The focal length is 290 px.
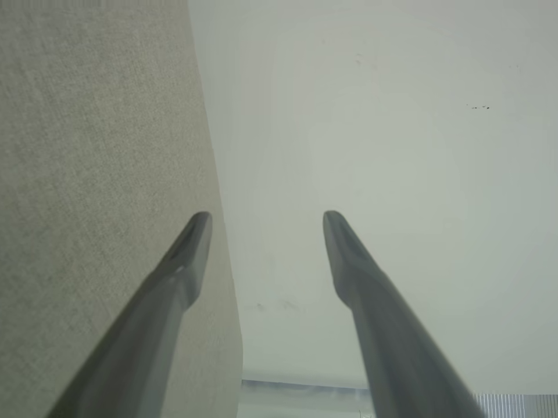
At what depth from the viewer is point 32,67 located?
12.4 cm

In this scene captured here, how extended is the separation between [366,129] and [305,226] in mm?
291

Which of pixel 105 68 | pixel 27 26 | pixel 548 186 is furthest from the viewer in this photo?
pixel 548 186

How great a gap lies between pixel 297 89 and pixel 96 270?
50.8cm

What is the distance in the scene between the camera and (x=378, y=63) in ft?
1.761

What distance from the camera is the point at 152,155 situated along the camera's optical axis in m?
0.229

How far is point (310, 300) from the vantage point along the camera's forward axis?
927mm

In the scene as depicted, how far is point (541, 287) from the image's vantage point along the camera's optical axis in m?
0.840

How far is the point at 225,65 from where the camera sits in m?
0.547

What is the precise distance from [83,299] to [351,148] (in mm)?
579

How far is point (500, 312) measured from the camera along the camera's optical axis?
35.74 inches

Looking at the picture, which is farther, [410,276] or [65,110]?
[410,276]

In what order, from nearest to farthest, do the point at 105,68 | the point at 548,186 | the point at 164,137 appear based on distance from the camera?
the point at 105,68 < the point at 164,137 < the point at 548,186

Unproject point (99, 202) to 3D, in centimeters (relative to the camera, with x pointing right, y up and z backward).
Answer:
(-11.1, 0.4, -17.2)

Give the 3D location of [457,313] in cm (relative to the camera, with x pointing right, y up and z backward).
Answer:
(58.0, -33.9, -92.1)

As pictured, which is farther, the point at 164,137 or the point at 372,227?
the point at 372,227

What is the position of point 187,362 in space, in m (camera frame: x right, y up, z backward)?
(-0.099, -0.165, -0.306)

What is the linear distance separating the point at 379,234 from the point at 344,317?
0.362 m

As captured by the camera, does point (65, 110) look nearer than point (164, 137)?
Yes

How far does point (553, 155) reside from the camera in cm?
62.1

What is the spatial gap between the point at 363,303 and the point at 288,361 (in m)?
1.209

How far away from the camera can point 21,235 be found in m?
0.125

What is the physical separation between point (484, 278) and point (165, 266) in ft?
3.312
